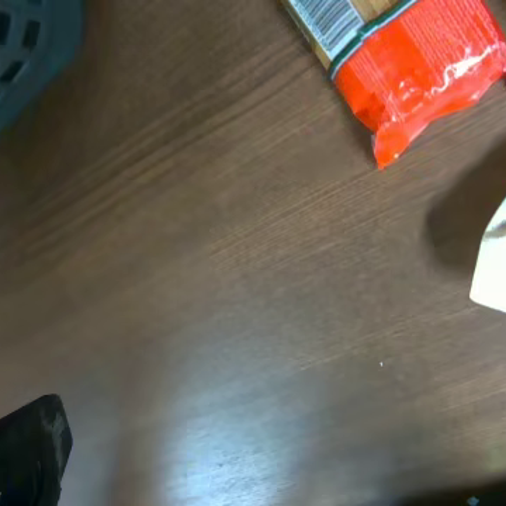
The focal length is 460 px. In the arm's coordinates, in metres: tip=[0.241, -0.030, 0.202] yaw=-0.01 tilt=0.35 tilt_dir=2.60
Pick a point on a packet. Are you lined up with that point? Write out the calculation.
Packet: pixel (413, 54)
Going straight down, the gripper lands at: (397, 227)
Gap right in the picture ≈ 0.005 m
Gap up in the picture ≈ 0.098 m
Picture right, in the arm's axes = (cos(yaw), sin(yaw)) = (cos(-0.01), sin(-0.01)) = (1.000, -0.010)
Picture up, in the arm's axes = (-sin(yaw), cos(yaw)) = (0.010, 1.000)
Move = gap right × picture right + gap up × picture up = 0.005 × (1.000, -0.010) + 0.098 × (0.010, 1.000) = (0.006, 0.098) m
Target = tip + move = (0.241, -0.030) + (0.006, 0.098) = (0.247, 0.068) m
Length of the move = √(0.006² + 0.098²) = 0.098 m
Lined up (within 0.02 m)? 0.098 ≥ 0.02, so no
